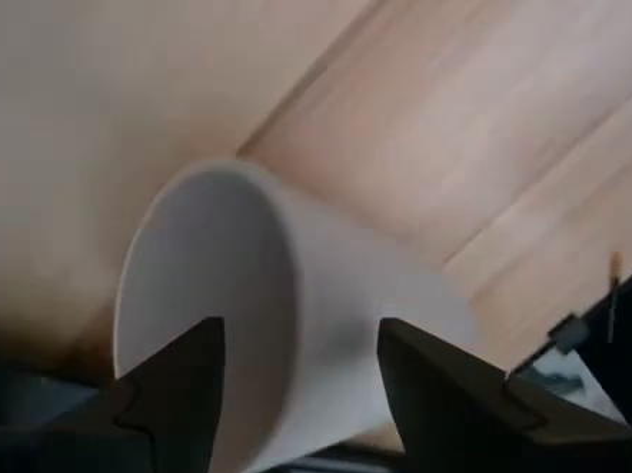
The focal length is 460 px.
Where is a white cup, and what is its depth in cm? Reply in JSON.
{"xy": [346, 283], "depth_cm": 11.7}
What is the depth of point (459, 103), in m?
0.172
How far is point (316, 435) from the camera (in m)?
0.118
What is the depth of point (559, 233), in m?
0.264
